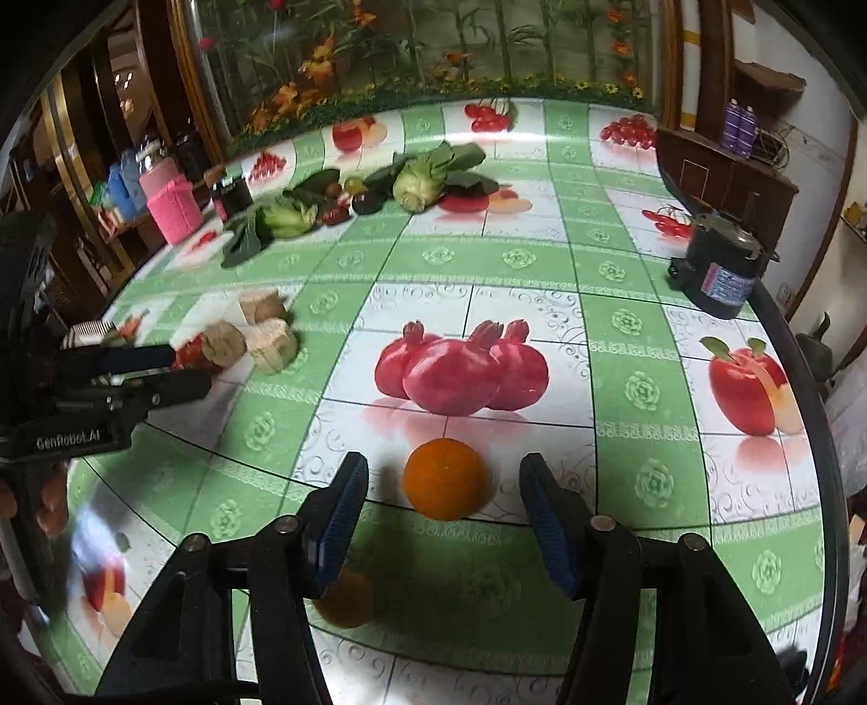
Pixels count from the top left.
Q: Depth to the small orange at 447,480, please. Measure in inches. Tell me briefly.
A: In camera coordinates, the small orange at 447,480 has a depth of 4.3 inches.
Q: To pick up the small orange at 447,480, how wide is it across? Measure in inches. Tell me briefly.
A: Measured across, the small orange at 447,480 comes to 1.2 inches.
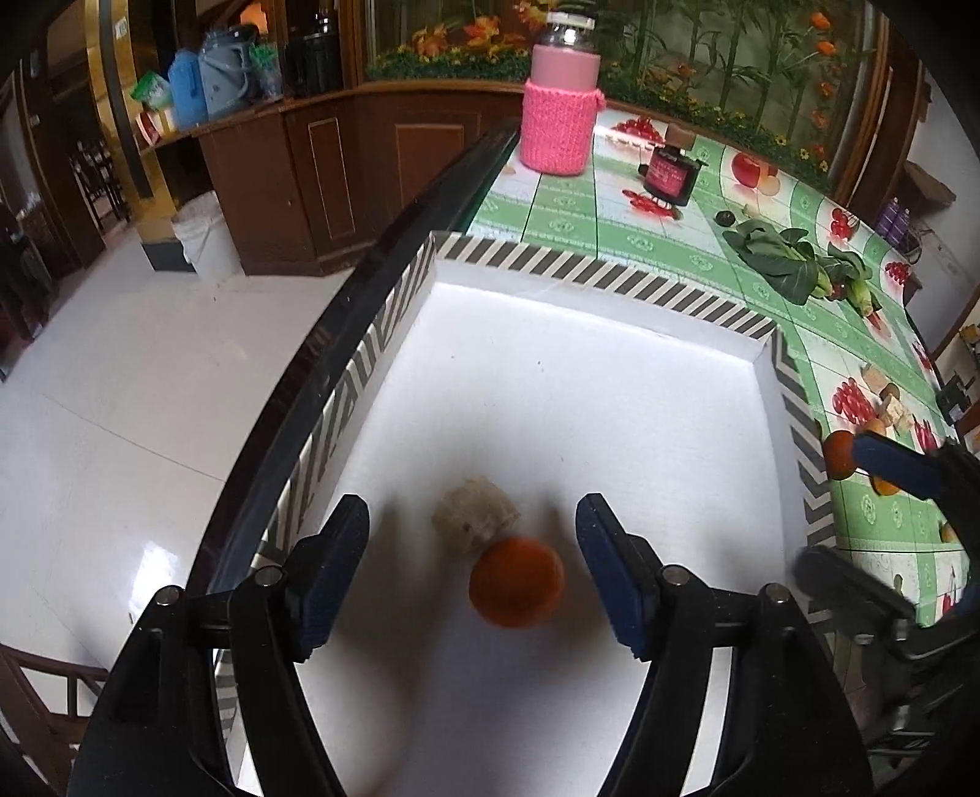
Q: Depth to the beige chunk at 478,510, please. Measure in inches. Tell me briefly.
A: In camera coordinates, the beige chunk at 478,510 has a depth of 4.9 inches.
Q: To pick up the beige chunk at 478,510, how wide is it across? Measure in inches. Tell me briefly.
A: Measured across, the beige chunk at 478,510 comes to 1.0 inches.
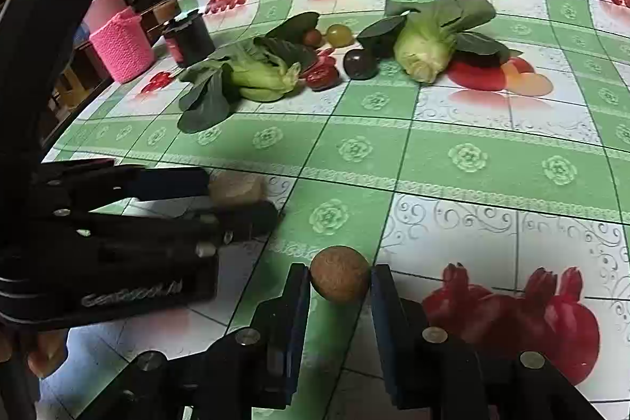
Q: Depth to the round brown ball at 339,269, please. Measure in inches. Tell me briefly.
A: In camera coordinates, the round brown ball at 339,269 has a depth of 4.5 inches.
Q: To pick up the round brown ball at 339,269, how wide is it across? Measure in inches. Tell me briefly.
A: Measured across, the round brown ball at 339,269 comes to 0.8 inches.
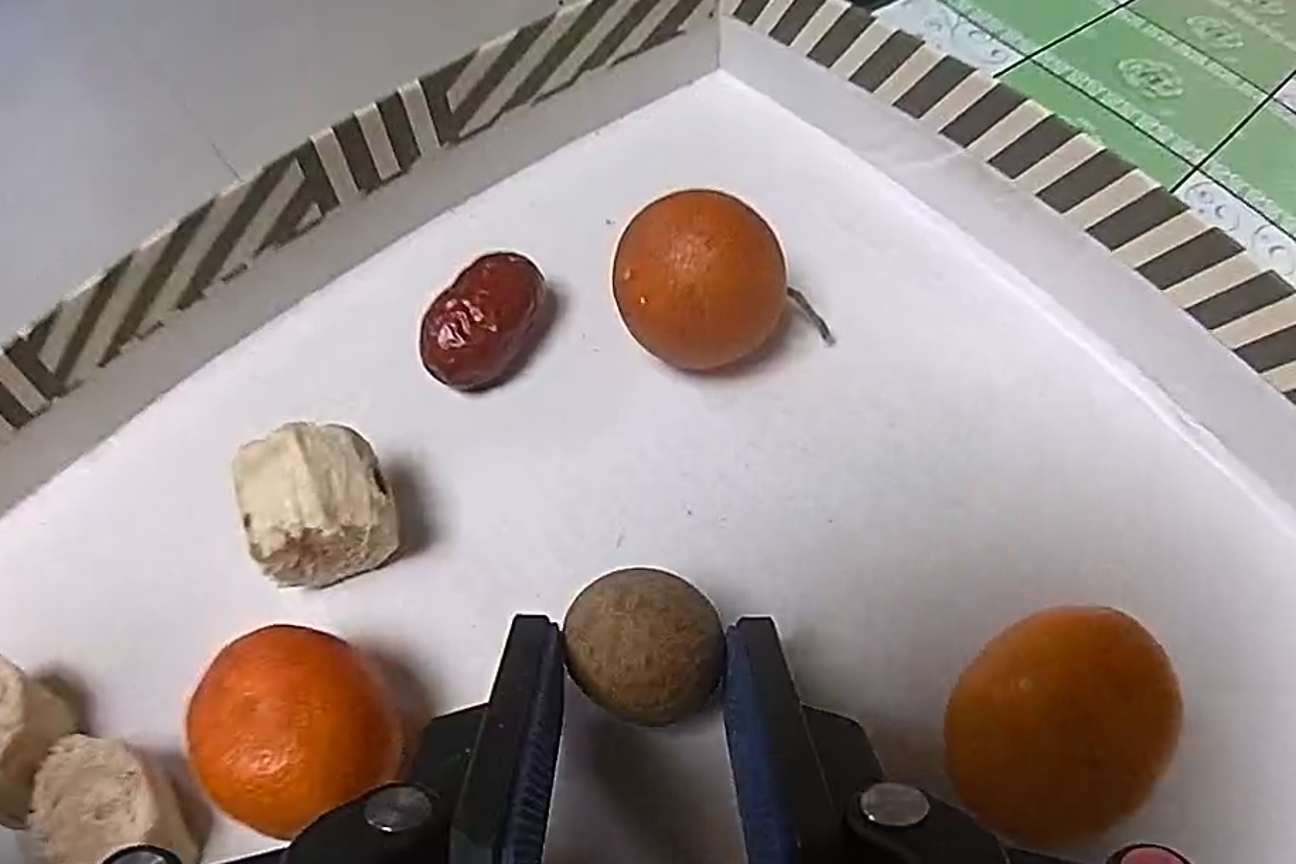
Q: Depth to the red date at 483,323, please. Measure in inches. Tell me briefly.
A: In camera coordinates, the red date at 483,323 has a depth of 6.1 inches.
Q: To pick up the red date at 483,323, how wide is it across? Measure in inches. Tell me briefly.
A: Measured across, the red date at 483,323 comes to 0.8 inches.
